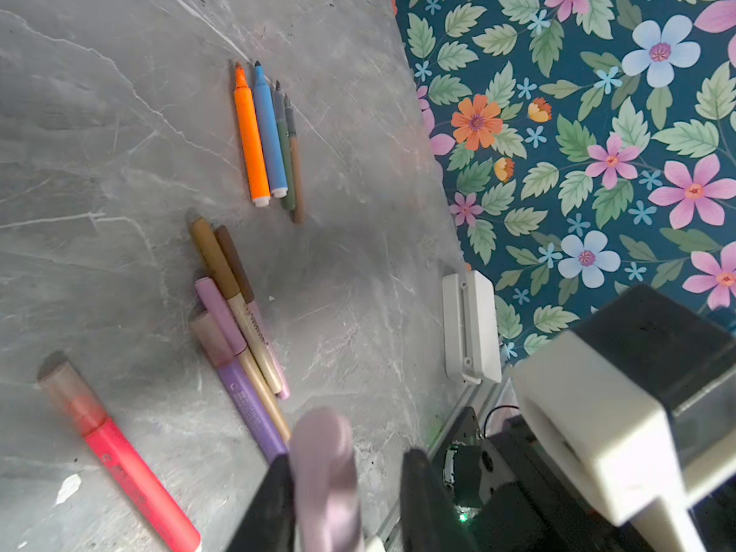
By how much should the gripper move forward to bring its tips level with the pink cap located at [208, 290], in millimeters? 196
In this image, is the red pen less than 110 millimetres from the tips of the fingers? no
How far left/right must the TCP travel to sit in line with the pink cap located at [208, 290], in millimeters? Positive means left. +99
